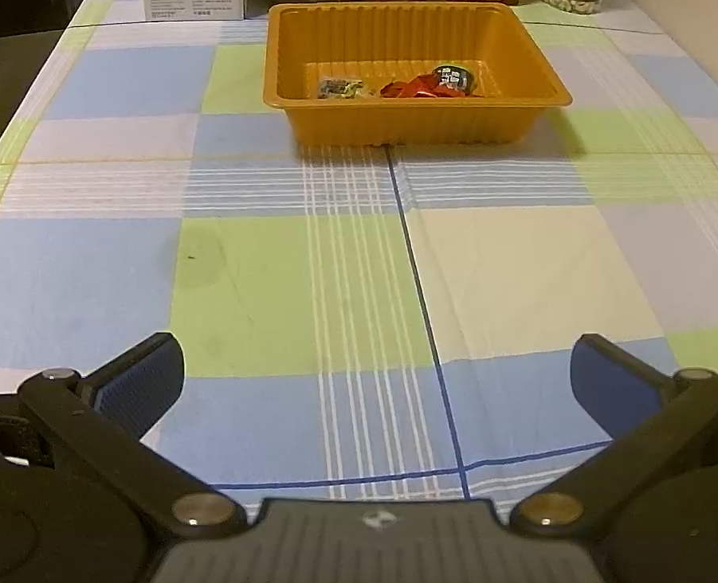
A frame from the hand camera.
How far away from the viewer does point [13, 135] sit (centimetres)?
51.3 centimetres

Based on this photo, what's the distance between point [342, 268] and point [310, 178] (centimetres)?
10.6 centimetres

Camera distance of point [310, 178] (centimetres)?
50.1 centimetres

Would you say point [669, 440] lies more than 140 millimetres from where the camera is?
No

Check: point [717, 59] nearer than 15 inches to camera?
No

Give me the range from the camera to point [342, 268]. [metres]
0.437 metres

